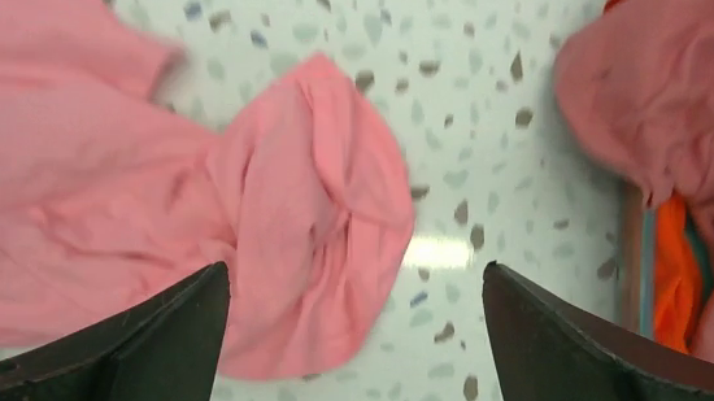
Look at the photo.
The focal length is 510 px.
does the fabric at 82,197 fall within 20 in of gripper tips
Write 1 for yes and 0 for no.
1
